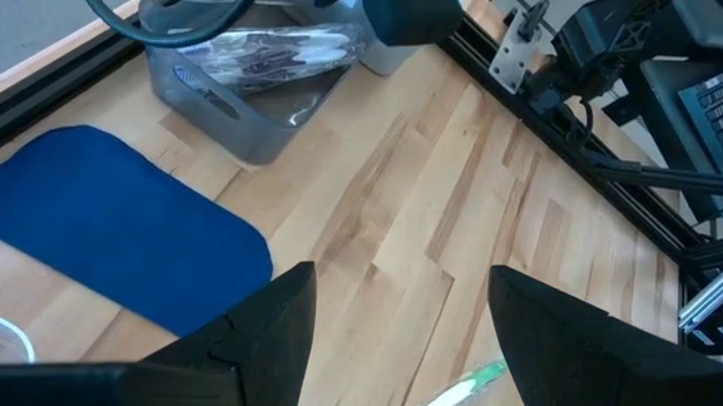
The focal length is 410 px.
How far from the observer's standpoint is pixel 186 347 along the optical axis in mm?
63

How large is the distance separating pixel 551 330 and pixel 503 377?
37.0 cm

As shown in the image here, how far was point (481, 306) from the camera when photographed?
0.419 metres

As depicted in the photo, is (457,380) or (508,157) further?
(508,157)

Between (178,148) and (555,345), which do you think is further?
(178,148)

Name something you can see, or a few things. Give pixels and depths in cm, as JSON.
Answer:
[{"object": "grey bin", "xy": [244, 87], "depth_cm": 36.7}]

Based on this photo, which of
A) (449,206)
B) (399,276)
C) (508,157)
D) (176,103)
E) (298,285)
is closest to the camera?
(298,285)

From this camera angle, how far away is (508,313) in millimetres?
93

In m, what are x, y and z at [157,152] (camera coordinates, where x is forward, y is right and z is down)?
(0.325, -0.163, -0.040)

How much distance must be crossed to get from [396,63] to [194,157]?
24.3cm

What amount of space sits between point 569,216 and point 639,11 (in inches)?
9.86

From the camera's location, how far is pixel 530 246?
0.486 meters

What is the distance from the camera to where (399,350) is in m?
0.359

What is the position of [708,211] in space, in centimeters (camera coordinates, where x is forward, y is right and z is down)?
(66.9, 58.6, 1.4)

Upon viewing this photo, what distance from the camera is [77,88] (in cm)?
31.0

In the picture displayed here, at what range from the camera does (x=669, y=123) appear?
0.675 m

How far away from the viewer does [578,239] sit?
53.2cm

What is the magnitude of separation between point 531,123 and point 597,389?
0.558m
